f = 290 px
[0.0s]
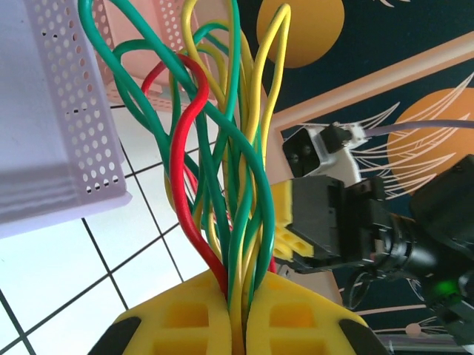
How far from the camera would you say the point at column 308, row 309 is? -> 0.069 m
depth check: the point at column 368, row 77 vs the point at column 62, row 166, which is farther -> The point at column 368, row 77
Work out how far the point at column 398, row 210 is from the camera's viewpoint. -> 0.614 m
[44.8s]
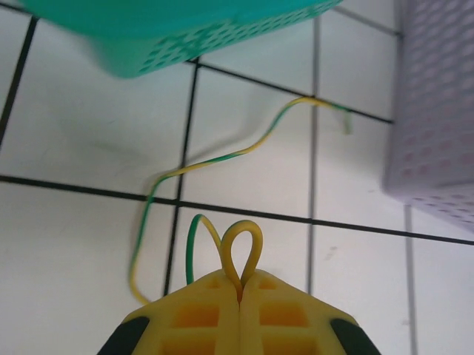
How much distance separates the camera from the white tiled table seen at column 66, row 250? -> 0.157 m
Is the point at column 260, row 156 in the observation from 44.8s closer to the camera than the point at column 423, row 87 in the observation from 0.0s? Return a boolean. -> True
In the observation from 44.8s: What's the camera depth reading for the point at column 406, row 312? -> 0.233 m
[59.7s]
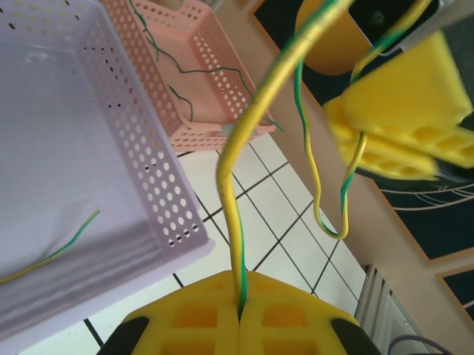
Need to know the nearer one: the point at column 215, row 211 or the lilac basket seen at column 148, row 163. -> The lilac basket seen at column 148, row 163
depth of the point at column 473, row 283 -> 0.583 m
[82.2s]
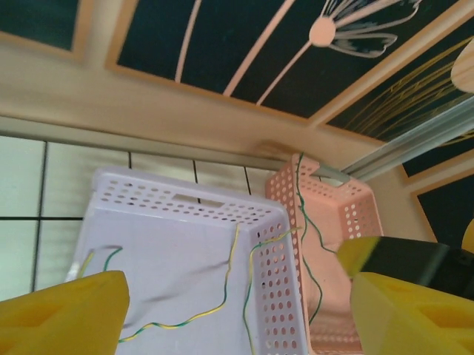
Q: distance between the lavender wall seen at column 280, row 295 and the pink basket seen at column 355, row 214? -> 0.278 m
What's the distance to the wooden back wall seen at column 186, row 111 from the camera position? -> 0.409 m
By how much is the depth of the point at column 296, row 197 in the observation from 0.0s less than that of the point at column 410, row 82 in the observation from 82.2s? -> 0.244 m
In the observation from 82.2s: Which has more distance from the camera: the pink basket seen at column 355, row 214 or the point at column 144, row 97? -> The pink basket seen at column 355, row 214
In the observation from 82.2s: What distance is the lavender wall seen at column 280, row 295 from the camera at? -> 0.379 m
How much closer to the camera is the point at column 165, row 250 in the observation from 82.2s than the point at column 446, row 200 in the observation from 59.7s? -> 0.190 m
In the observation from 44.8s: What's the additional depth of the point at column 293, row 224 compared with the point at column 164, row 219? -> 0.032 m
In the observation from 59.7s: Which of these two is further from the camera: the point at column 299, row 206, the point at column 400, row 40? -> The point at column 299, row 206
